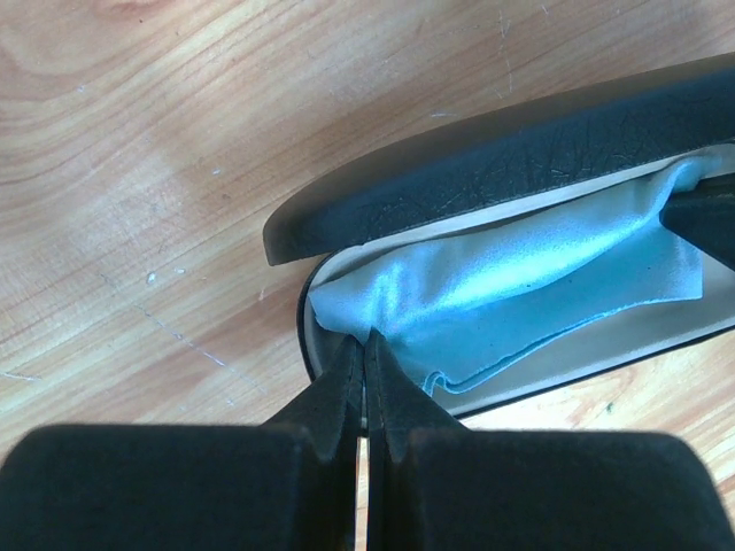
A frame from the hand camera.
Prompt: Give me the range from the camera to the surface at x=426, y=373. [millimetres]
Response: approx. 148 mm

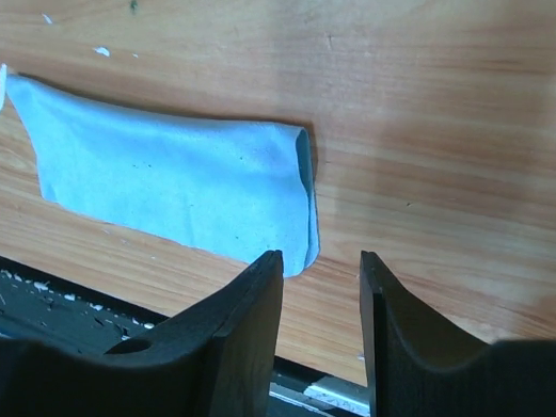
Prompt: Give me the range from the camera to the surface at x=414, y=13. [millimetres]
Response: approx. 123 mm

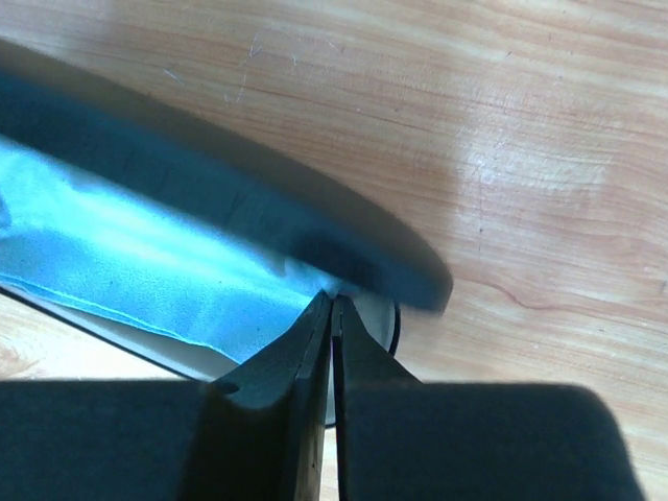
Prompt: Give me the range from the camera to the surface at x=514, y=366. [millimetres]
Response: approx. 160 mm

